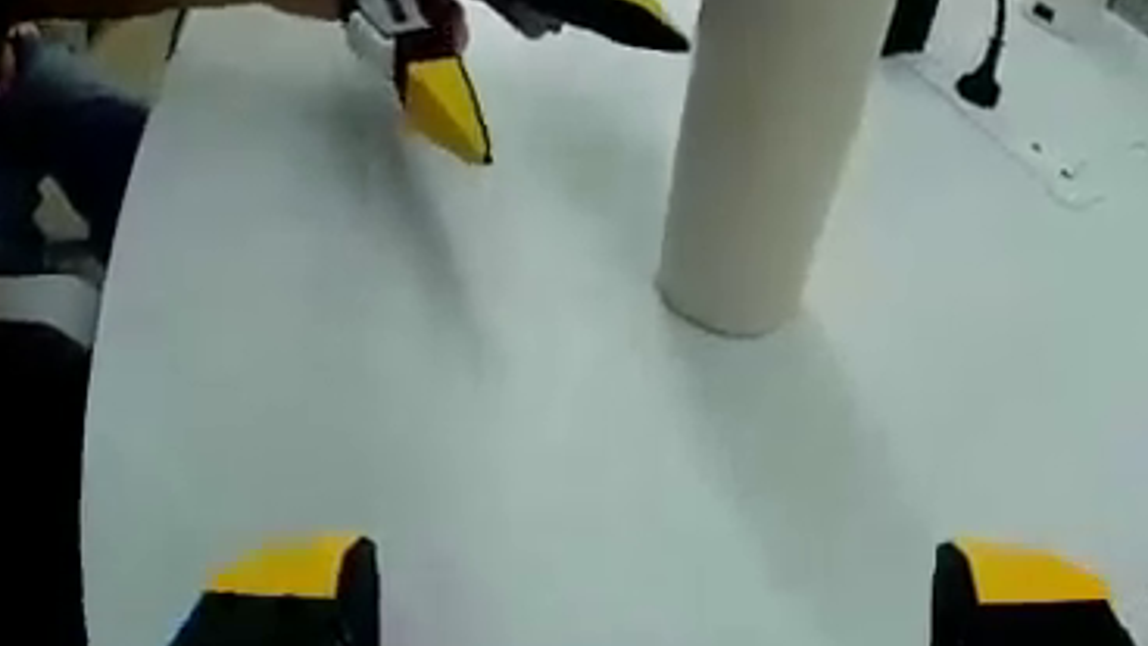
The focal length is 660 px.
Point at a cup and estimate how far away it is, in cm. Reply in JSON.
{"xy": [775, 57], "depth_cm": 19.5}
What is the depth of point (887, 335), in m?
0.289
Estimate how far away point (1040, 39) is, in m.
0.623
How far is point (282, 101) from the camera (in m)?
0.373
